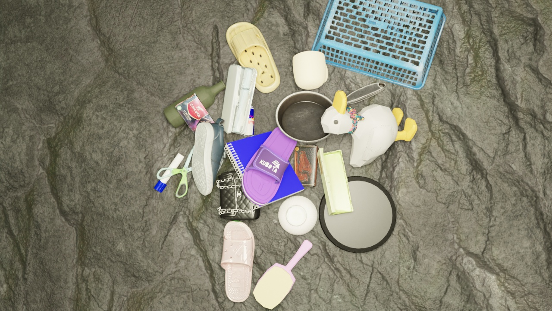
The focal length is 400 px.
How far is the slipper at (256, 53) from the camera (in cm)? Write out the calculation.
Opposite edges: (236, 23), (273, 90)
Actual span across the line of sight ≈ 24.2 cm
Apparent span = √((273 − 236)² + (90 − 23)²) = 77 px
Depth = focal length × actual span / apparent span = 400 × 24.2 / 77 = 125.7 cm
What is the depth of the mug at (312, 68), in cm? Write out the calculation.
Opposite edges: (309, 50), (309, 90)
Actual span across the line of sight ≈ 12.0 cm
Apparent span = 90 − 50 = 40 px
Depth = focal length × actual span / apparent span = 400 × 12.0 / 40 = 120.0 cm
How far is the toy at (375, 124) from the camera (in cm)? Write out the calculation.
Opposite edges: (336, 91), (384, 152)
Actual span across the line of sight ≈ 22.0 cm
Apparent span = √((384 − 336)² + (152 − 91)²) = 78 px
Depth = focal length × actual span / apparent span = 400 × 22.0 / 78 = 112.8 cm
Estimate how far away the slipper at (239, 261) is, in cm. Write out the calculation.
Opposite edges: (240, 221), (233, 302)
Actual span across the line of sight ≈ 23.8 cm
Apparent span = √((240 − 233)² + (302 − 221)²) = 81 px
Depth = focal length × actual span / apparent span = 400 × 23.8 / 81 = 117.5 cm
